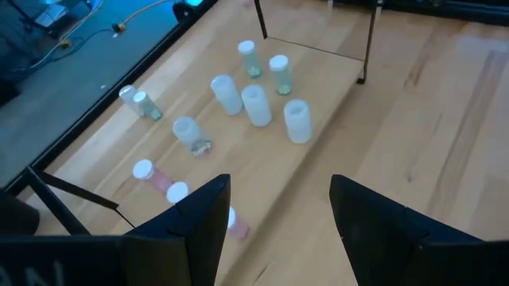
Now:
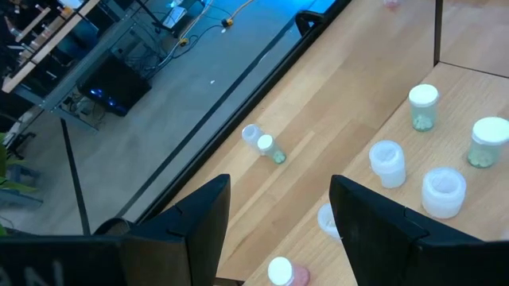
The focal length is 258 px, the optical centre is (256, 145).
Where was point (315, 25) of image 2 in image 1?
[189, 14]
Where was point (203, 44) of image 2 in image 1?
[90, 47]
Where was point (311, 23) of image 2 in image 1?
[186, 13]
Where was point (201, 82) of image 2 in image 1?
[89, 86]
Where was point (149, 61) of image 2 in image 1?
[16, 62]
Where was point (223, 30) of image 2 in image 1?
[115, 35]
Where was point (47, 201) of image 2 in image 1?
out of view
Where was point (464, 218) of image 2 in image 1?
[275, 125]
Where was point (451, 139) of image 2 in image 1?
[271, 81]
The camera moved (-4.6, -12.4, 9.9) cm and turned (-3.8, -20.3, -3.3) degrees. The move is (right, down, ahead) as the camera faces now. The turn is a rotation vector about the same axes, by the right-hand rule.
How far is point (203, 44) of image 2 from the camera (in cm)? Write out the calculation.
Match in image 1: (90, 47)
Lens distortion: small
With the camera's turn undone = (90, 47) rotated by (3.8, 20.3, 3.3) degrees = (202, 36)
Disparity in y = 36 - 44 = -8 px, too small to triangulate
Depth by eye: about 269.9 cm
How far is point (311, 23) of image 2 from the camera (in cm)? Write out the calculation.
Match in image 1: (186, 13)
Lens distortion: small
With the camera's turn undone = (186, 13) rotated by (3.8, 20.3, 3.3) degrees = (287, -7)
Disparity in y = -7 - 23 = -30 px
Pixels from centre = -7 - 145 = -152 px
Depth = (focal length * move down - pixels from centre * move ahead) / disparity = (258 * (-12.4) - (-152) * 9.9) / (-30) = (-3199.2 - (-1504.8)) / (-30) = -1694.4 / (-30) = 56.5 cm
